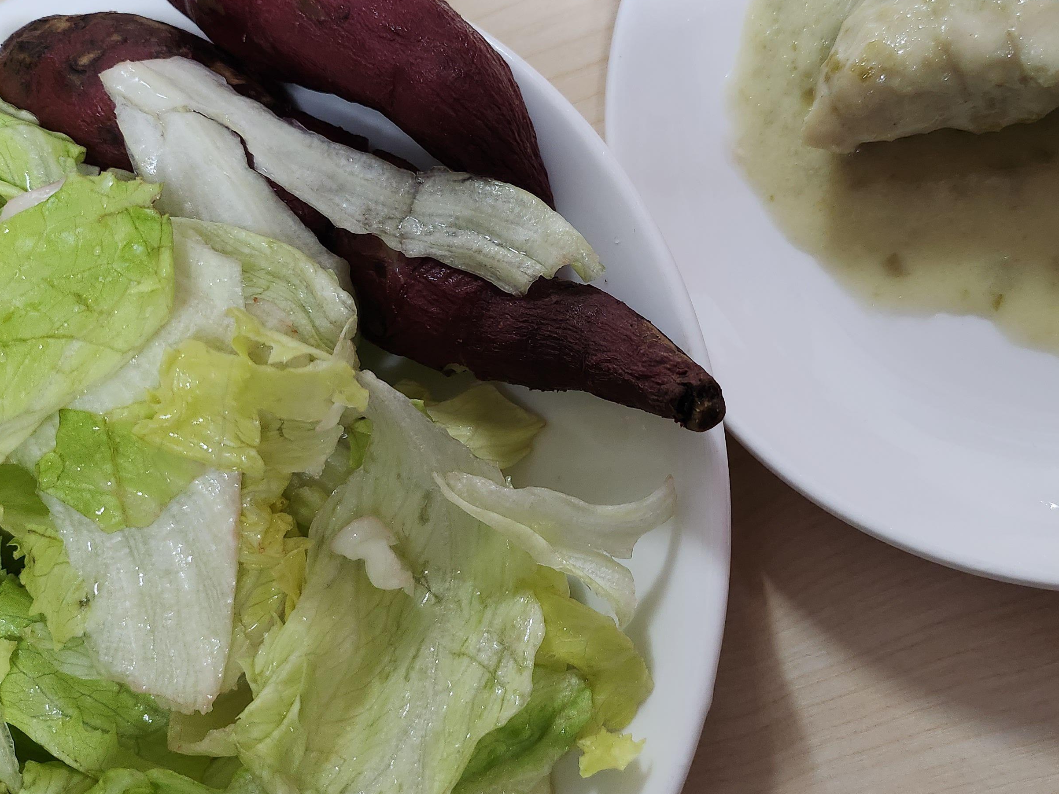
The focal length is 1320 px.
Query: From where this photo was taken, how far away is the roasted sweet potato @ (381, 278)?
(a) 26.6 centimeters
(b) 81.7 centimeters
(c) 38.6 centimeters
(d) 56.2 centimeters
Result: (a) 26.6 centimeters
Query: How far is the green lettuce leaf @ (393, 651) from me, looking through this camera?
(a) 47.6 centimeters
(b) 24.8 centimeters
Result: (b) 24.8 centimeters
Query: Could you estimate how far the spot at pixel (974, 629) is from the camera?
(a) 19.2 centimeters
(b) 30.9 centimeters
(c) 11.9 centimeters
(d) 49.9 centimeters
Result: (b) 30.9 centimeters
